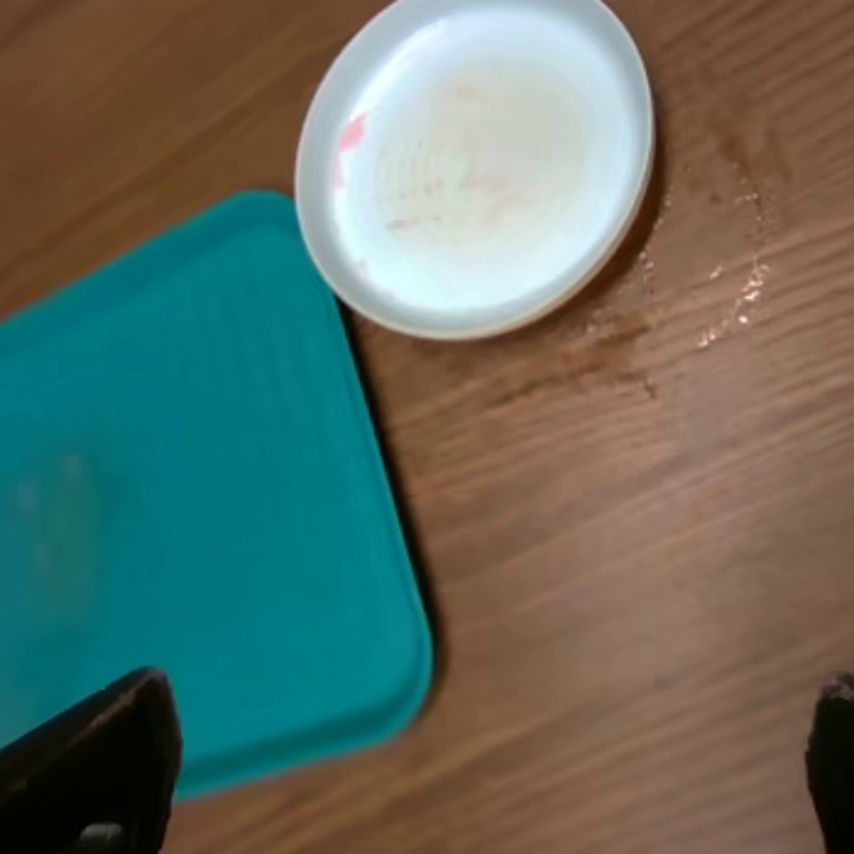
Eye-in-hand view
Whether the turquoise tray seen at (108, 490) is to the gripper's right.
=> Nope
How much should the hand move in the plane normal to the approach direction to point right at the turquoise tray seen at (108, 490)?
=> Left: 22.9 centimeters / down: 16.1 centimeters
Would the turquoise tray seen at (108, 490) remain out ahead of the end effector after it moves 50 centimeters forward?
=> Nope
